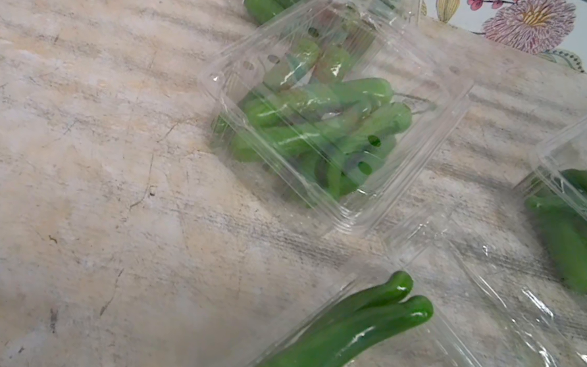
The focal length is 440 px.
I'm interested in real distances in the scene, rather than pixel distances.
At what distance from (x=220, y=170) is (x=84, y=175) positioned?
0.307 feet

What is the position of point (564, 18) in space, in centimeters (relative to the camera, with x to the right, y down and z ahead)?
(28.7, -17.5, 59.4)

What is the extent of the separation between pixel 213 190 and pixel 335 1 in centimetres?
16.3

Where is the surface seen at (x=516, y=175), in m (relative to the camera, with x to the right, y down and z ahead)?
(0.186, -0.008, 0.464)

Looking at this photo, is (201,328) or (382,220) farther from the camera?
(382,220)

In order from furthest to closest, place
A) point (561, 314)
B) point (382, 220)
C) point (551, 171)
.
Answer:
point (551, 171) → point (561, 314) → point (382, 220)

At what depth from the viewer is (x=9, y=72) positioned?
0.864 feet

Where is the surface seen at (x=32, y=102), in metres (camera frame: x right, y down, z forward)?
(-0.172, -0.050, 0.260)

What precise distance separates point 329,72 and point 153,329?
208 mm

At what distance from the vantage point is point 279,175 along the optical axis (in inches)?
12.92

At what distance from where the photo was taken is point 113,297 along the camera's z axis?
224 mm

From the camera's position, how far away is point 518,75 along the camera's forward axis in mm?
582

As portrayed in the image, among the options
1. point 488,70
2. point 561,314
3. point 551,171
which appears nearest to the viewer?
point 561,314

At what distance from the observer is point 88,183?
0.821 feet

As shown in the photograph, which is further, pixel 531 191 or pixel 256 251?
pixel 531 191

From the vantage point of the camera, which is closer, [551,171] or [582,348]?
[582,348]

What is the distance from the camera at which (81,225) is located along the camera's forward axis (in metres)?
0.23

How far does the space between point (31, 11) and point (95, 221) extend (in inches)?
7.14

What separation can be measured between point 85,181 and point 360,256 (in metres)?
0.19

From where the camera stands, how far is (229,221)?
0.29 meters

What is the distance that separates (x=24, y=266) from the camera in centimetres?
20.7

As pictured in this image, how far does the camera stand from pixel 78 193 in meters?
0.24

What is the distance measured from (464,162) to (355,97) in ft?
0.49
